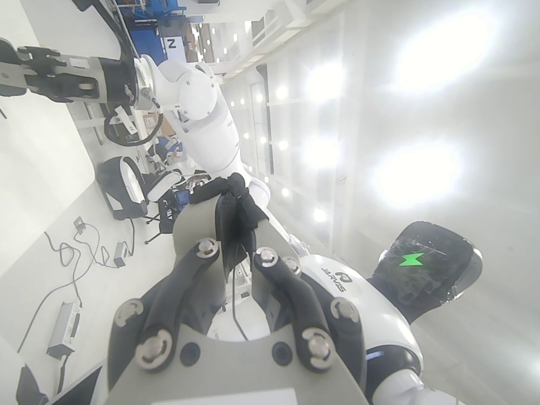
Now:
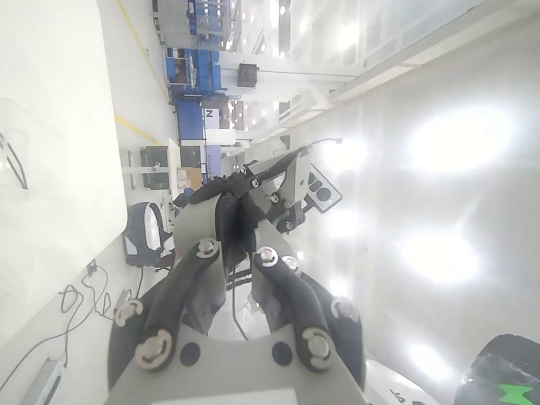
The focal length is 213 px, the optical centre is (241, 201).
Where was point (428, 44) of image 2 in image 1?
out of view
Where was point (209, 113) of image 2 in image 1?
[172, 44]
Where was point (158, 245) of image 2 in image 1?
[141, 198]
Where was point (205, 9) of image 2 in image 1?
out of view
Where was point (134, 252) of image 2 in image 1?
[119, 207]
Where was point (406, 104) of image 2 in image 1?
[389, 13]
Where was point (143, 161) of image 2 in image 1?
[104, 111]
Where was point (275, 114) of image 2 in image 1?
[248, 38]
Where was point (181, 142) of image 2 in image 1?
hidden
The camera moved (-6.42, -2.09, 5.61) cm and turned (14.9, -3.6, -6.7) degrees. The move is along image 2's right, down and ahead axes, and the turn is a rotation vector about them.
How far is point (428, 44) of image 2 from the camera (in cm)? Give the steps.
Same point in image 1: out of view, so can't triangulate
Estimated depth ~ 313.1 cm
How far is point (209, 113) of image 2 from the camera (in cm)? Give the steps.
Same point in image 1: (172, 44)
Lens distortion: small
Without the rotation = (172, 44) rotated by (-14.9, 3.6, 6.7) degrees = (208, 114)
Parallax in x = 208 - 209 = -1 px, too small to triangulate
Estimated depth ~ 653.8 cm
